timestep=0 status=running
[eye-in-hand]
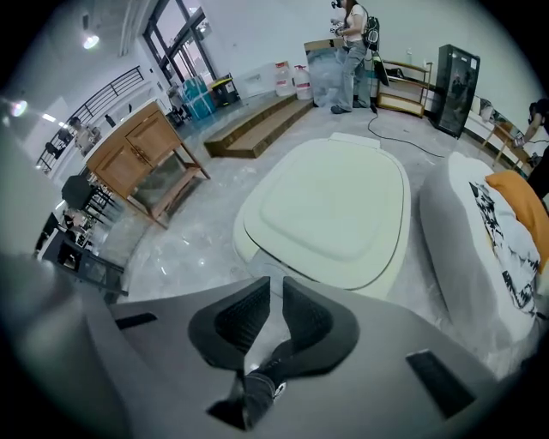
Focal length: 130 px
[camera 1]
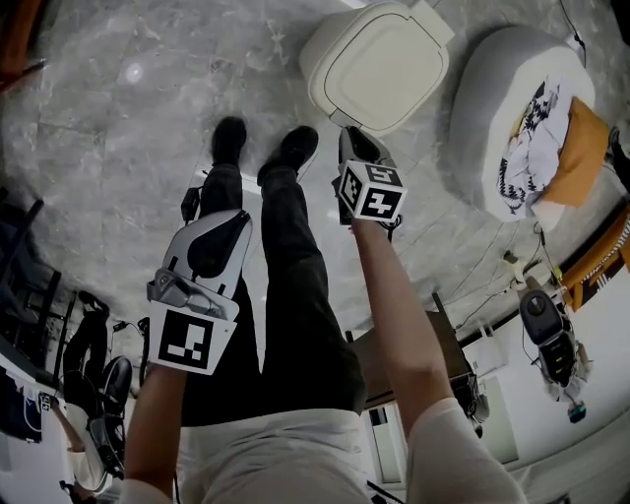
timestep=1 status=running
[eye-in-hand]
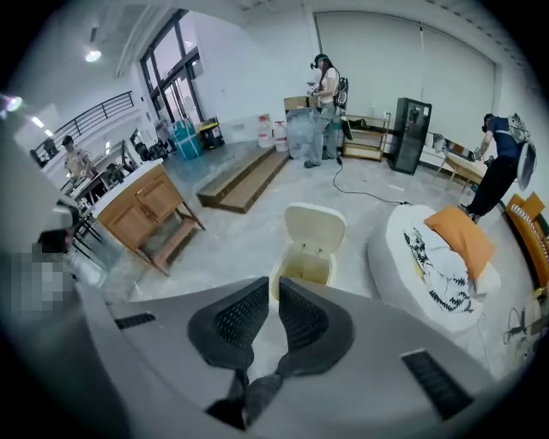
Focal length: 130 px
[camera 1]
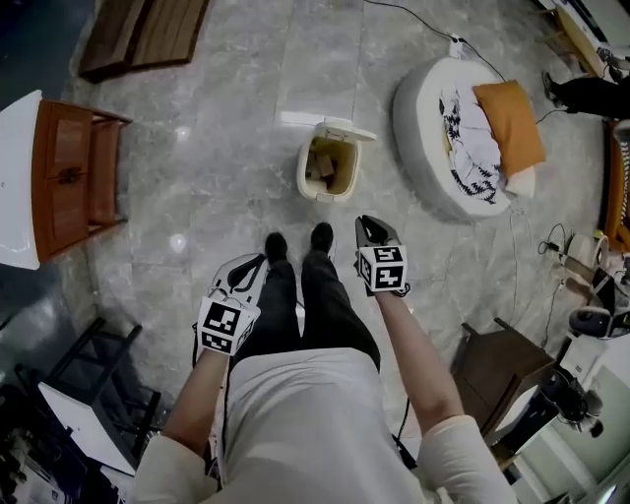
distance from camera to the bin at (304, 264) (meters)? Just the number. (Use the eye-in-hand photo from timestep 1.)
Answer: 0.528
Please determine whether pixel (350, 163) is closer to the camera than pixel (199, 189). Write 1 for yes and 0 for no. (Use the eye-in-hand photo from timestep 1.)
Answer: 0
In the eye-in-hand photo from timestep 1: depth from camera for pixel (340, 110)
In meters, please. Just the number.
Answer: 1.330
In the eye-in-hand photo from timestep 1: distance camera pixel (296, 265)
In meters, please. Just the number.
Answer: 0.541
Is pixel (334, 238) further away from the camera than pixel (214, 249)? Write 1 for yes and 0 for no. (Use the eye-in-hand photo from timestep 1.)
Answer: 0
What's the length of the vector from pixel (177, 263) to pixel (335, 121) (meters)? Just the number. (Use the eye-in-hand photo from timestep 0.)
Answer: 1.837
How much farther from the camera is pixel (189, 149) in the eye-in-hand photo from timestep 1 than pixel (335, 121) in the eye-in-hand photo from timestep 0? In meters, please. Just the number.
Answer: 1.372
